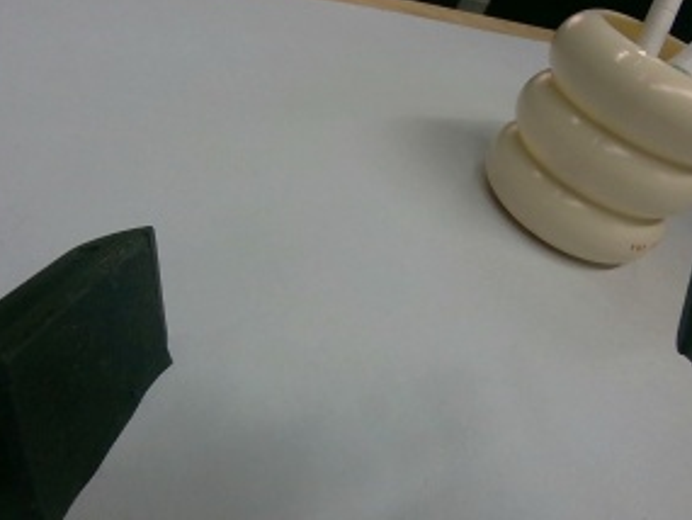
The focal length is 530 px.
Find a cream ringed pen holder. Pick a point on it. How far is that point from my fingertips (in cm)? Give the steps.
Where the fingertips would meet: pixel (416, 263), depth ≈ 11.4 cm
Cream ringed pen holder: pixel (617, 139), depth ≈ 23.2 cm
Ahead = object depth − fingertip depth = 23.2 − 11.4 = 11.8 cm
Right of the fingertips ≈ 9.9 cm
Down from the fingertips ≈ -4.7 cm
Straight-line distance = √(ahead² + right² + down²) = √(11.8² + 9.9² + (-4.7)²) = 16.1 cm
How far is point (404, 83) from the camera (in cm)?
35.6
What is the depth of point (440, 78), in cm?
38.7
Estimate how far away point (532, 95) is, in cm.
26.1
